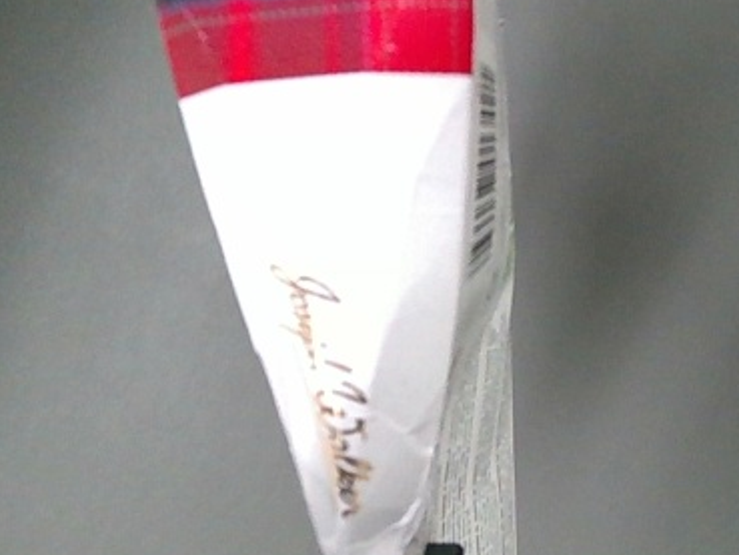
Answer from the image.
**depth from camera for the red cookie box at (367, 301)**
Close to 9.9 centimetres.

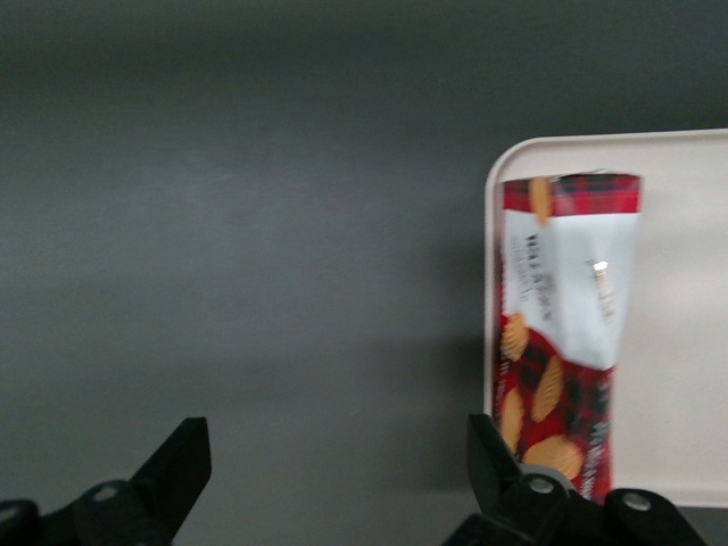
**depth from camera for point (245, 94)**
Close to 30.5 centimetres.

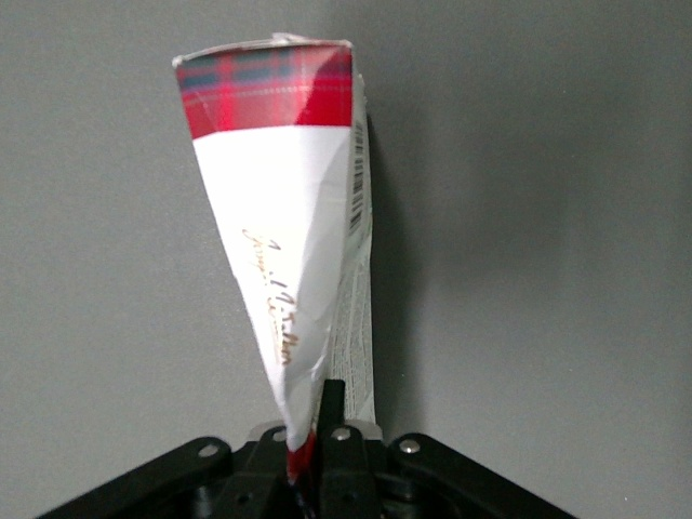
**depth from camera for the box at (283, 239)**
Close to 9.6 centimetres.

